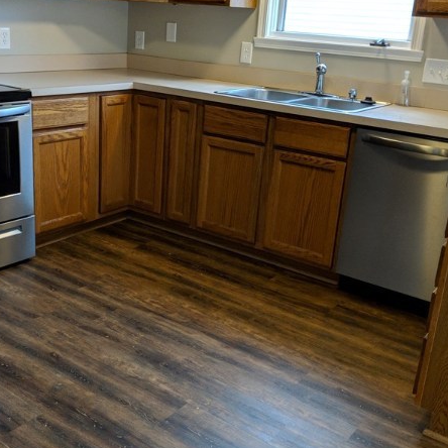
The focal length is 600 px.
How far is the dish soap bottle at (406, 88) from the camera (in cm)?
327.3
